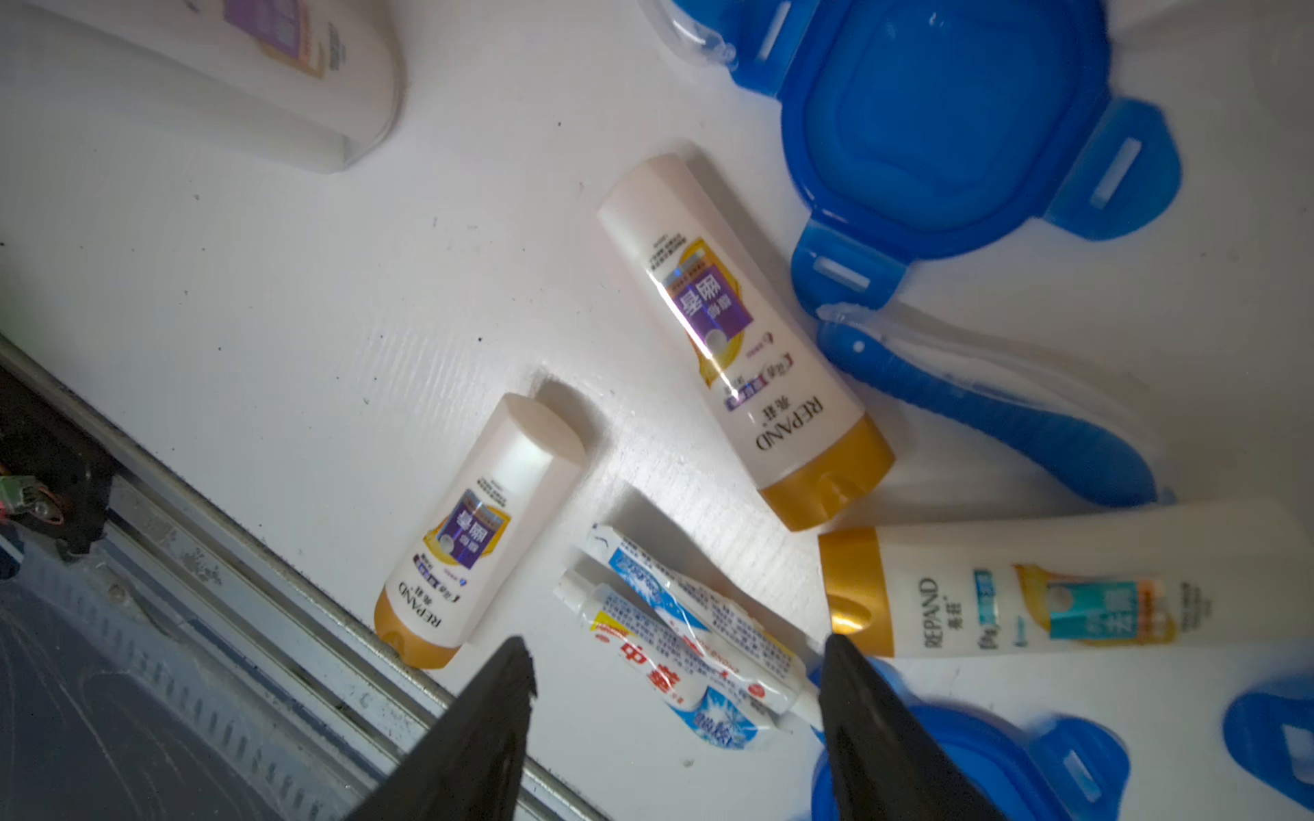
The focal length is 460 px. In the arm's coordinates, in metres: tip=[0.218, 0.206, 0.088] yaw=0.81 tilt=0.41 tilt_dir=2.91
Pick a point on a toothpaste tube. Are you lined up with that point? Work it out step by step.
Toothpaste tube: pixel (714, 625)
Spot straight below the gripper: (718, 517)
Offset right in the picture: about 0.001 m
Offset up in the picture: about -0.034 m
Picture right, in the arm's axes = (cos(yaw), sin(yaw)) = (cos(0.81), sin(0.81)) = (0.689, 0.724)
Picture up, in the arm's axes = (-sin(yaw), cos(yaw)) = (-0.724, 0.689)
Move = offset right * picture right + offset up * picture up = 0.001 * (0.689, 0.724) + (-0.034) * (-0.724, 0.689) = (0.025, -0.023) m
New position = tip + move = (0.218, 0.206) + (0.025, -0.023) = (0.243, 0.183) m
Length of the move = sqrt(0.025^2 + (-0.023)^2) = 0.034 m
Lined up (within 0.02 m)? 0.034 >= 0.02, so no
